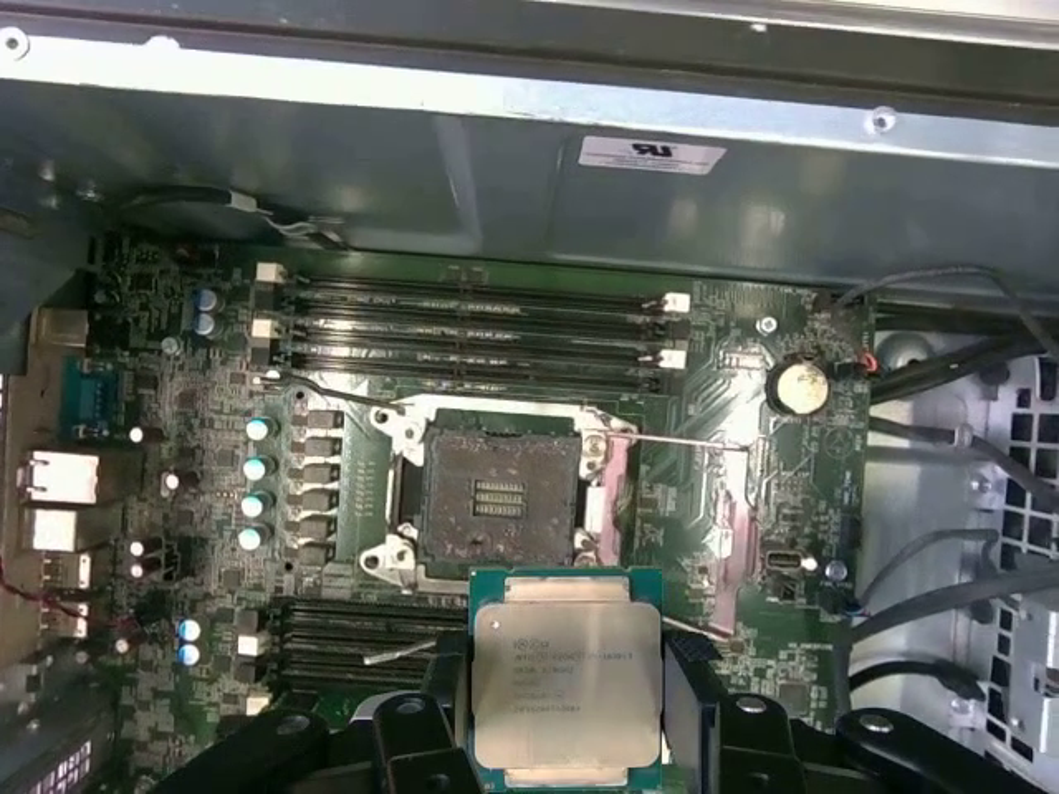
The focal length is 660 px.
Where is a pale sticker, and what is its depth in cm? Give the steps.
Pixel: (604, 153)
Edges: (582, 149), (717, 161)
Size in pixels = sqrt((717 - 582)**2 + (161 - 149)**2) = 136 px
Actual size ~ 2.9 cm
Distance from the camera = focal length * actual size / size in pixels = 660 * 2.9 / 136 = 14.1 cm
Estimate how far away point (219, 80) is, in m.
0.103
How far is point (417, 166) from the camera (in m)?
0.162
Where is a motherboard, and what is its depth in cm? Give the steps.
Pixel: (351, 430)
Edges: (120, 512), (855, 556)
Size in pixels = sqrt((855 - 120)**2 + (556 - 512)**2) = 736 px
Actual size ~ 28.8 cm
Distance from the camera = focal length * actual size / size in pixels = 660 * 28.8 / 736 = 25.8 cm
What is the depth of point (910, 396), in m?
0.275
